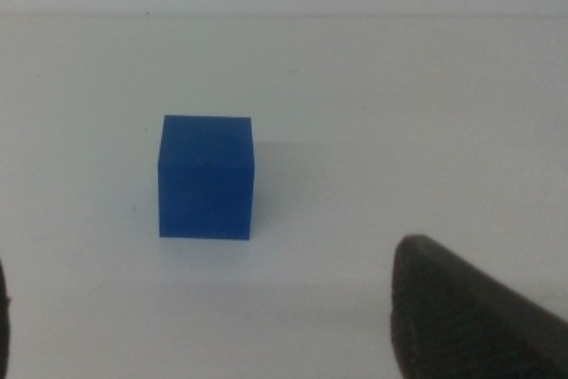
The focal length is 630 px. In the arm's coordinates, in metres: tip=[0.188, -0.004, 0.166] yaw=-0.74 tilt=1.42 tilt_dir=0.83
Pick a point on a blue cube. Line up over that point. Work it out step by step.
Blue cube: at (204, 167)
Where the gripper would land: below the image
Error right in the image ~ 0.006 m
Error up in the image ~ 0.182 m
Image right, in the arm's axes = (cos(yaw), sin(yaw)) = (cos(-0.74), sin(-0.74)) = (0.738, -0.674)
Image up, in the arm's axes = (-sin(yaw), cos(yaw)) = (0.674, 0.738)
Move = error right * image right + error up * image up = 0.006 * (0.738, -0.674) + 0.182 * (0.674, 0.738) = (0.127, 0.130) m
New position = tip + move = (0.188, -0.004) + (0.127, 0.130) = (0.315, 0.126) m
Distance to move = sqrt(0.127**2 + 0.130**2) = 0.182 m
Lined up already (within 0.02 m)? 0.182 >= 0.02, so no
